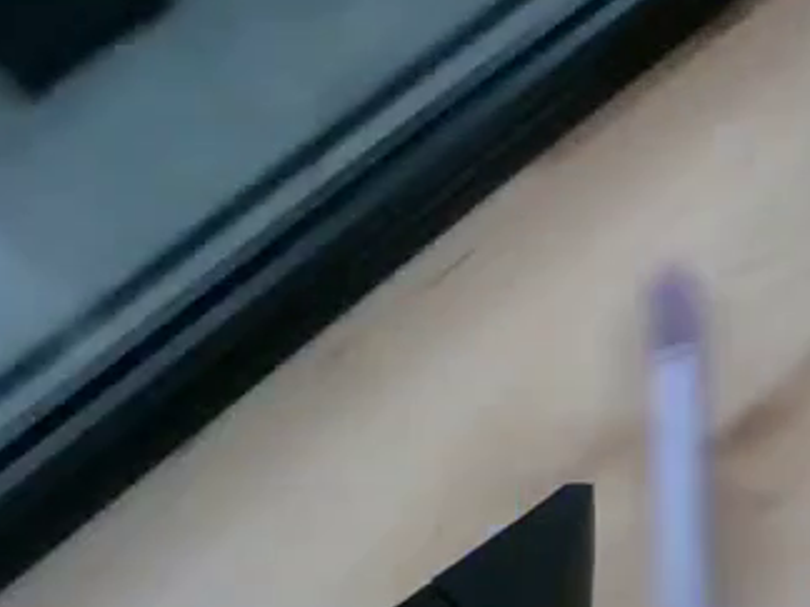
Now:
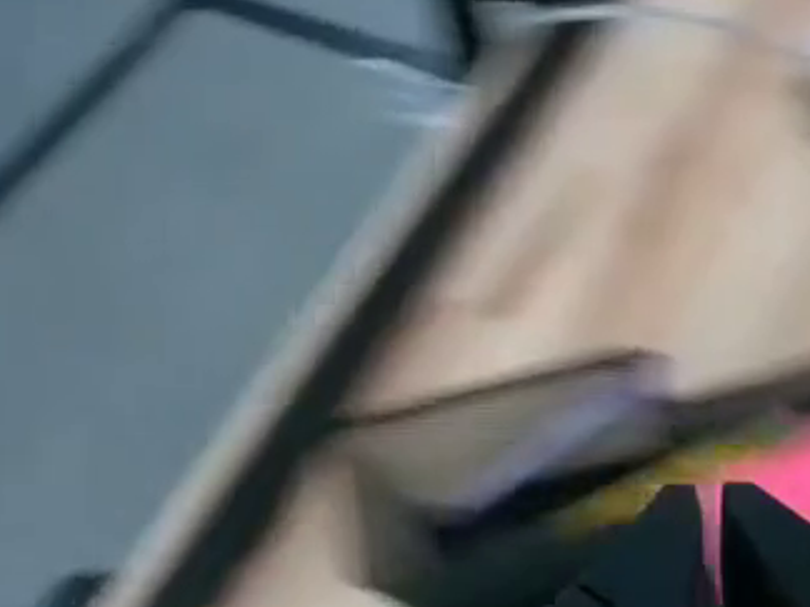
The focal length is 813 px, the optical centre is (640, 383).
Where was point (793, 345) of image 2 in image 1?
out of view
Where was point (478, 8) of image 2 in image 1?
out of view
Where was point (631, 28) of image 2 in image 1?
out of view
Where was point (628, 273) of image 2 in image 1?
out of view
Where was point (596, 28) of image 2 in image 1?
out of view
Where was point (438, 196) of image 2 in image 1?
out of view
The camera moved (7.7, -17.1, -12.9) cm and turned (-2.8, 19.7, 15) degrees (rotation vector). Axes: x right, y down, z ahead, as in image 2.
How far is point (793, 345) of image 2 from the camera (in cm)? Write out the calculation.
Same point in image 1: out of view, so can't triangulate
Estimated depth ≈ 36.8 cm
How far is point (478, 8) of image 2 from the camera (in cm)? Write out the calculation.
Same point in image 1: out of view, so can't triangulate
Estimated depth ≈ 45.1 cm
